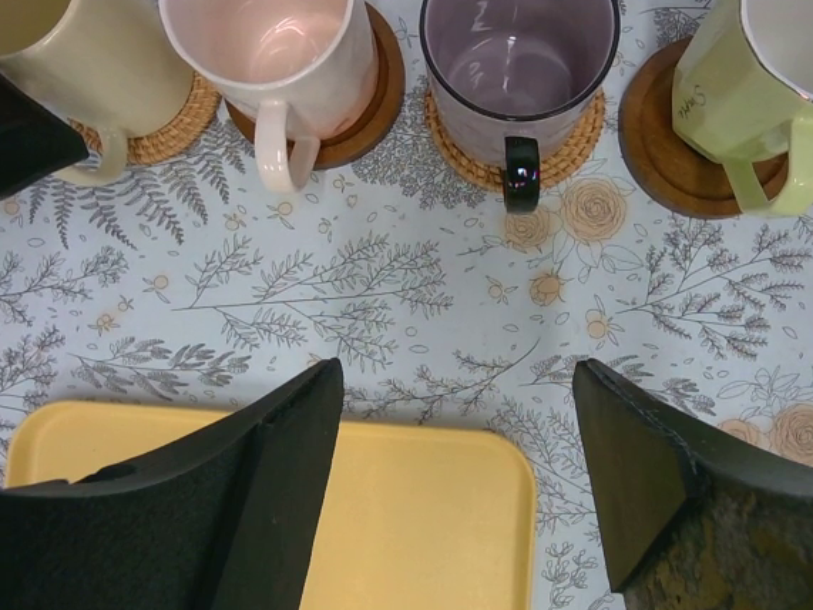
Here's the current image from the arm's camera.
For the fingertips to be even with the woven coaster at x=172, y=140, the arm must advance 21.0 centimeters.
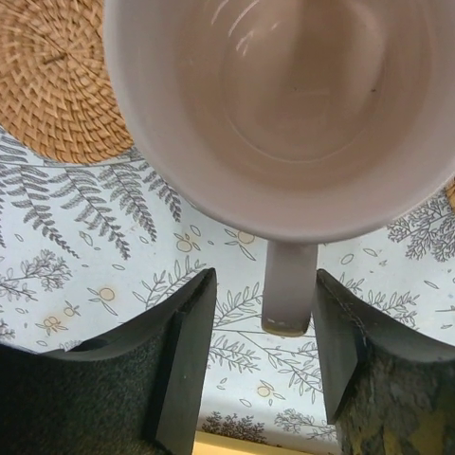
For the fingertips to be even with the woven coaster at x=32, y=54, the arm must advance 8.9 centimeters.
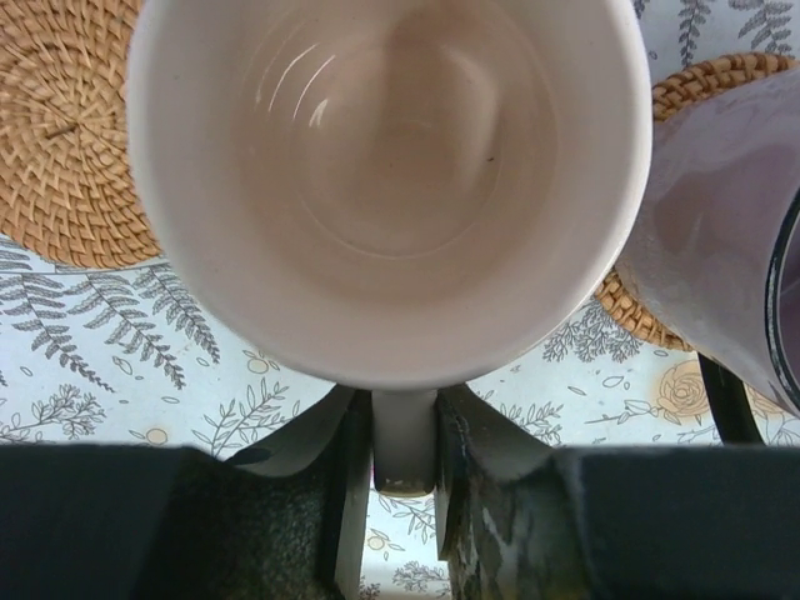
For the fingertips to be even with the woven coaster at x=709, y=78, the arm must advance 8.3 centimeters.
